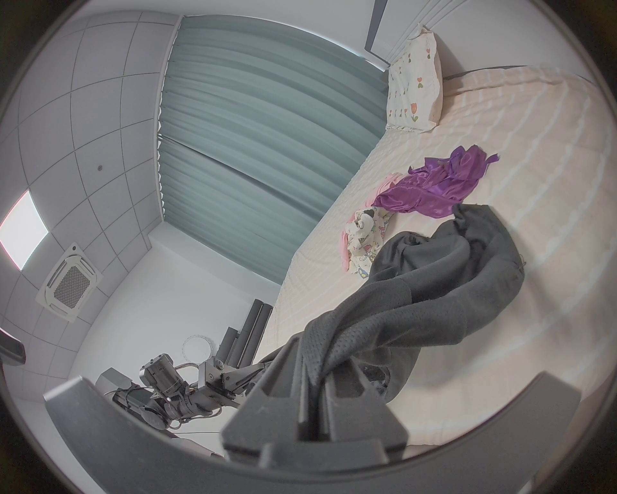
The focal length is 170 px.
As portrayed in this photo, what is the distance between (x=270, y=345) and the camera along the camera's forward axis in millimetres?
1014

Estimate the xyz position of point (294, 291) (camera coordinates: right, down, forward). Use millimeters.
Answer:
(-99, 317, 1175)

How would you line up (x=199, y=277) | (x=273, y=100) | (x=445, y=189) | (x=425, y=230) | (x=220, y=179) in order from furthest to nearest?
(x=199, y=277) > (x=220, y=179) > (x=273, y=100) > (x=425, y=230) > (x=445, y=189)

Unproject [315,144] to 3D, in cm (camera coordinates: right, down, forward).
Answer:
(7.5, -98.4, 144.2)

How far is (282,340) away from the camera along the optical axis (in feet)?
2.87

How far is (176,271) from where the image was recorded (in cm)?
252.3

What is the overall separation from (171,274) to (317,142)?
311.7 cm

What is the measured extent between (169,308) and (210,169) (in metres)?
2.30

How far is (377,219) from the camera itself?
500mm

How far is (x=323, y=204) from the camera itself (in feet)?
6.14

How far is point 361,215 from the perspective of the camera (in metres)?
0.48

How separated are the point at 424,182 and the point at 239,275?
3074mm

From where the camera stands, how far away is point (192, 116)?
4.467 feet

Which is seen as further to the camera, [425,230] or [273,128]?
[273,128]

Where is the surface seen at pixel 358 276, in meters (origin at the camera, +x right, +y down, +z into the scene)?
(0.168, 0.095, 0.531)

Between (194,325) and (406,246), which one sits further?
(194,325)

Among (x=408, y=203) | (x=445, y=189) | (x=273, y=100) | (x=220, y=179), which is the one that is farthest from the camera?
(x=220, y=179)

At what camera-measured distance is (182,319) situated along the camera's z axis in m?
2.20

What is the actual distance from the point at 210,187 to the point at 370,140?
79.69 inches

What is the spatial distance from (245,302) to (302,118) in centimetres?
289.9

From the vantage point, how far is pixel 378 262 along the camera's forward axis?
0.41 metres

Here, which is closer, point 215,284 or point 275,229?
point 275,229

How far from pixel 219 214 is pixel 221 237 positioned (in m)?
0.48
